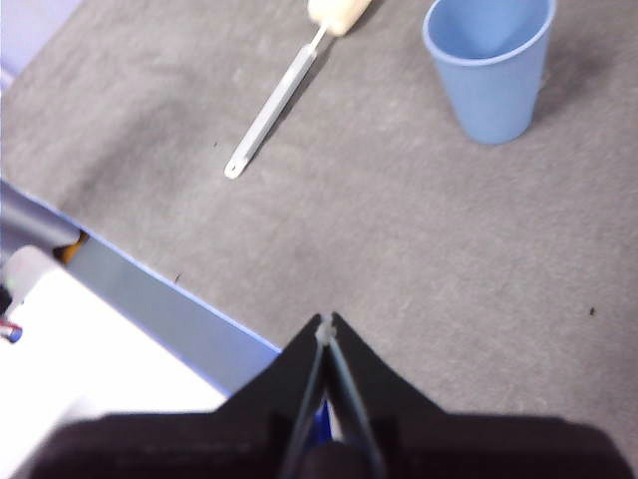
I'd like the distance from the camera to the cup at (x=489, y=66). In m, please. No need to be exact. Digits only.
0.28
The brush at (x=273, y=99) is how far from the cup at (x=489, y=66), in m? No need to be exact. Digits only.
0.25
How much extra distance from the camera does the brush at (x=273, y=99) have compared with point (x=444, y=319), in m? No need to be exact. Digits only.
0.14
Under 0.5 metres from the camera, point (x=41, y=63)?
No
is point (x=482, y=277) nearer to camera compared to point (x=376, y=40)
Yes
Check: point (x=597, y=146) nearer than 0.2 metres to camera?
No
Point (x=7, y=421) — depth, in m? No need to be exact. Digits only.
0.44
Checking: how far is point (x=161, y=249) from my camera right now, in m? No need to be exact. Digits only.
0.46
